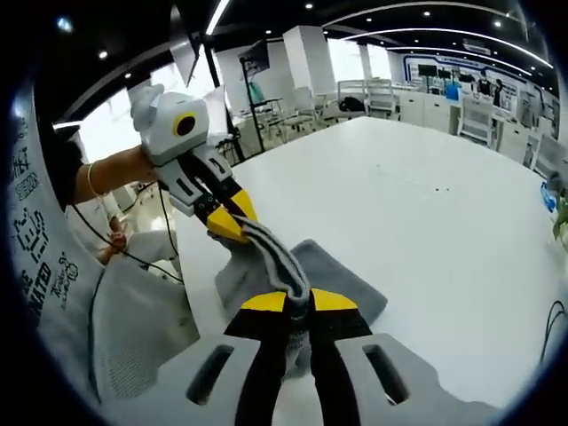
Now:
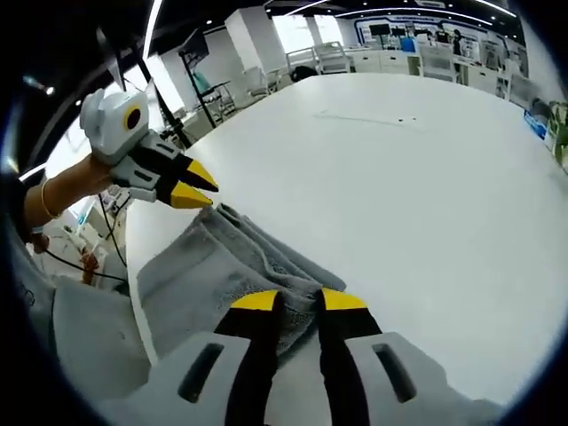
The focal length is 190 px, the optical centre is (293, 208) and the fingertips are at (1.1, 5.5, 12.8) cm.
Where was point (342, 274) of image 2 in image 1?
[383, 293]
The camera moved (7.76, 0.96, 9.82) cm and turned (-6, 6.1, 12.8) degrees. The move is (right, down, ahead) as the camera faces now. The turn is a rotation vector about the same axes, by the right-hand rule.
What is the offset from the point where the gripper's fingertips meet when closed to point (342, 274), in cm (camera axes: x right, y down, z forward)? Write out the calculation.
Same point in image 1: (383, 293)
Lens distortion: too large to triangulate
Depth by eye ~ 16.4 cm
Right of the camera ~ 4.5 cm
Down from the camera ~ 6.2 cm
Offset = (right, down, depth) - fingertips = (4.5, 6.2, 16.4) - (1.1, 5.5, 12.8) = (3.4, 0.7, 3.6) cm
Between the fingers? no
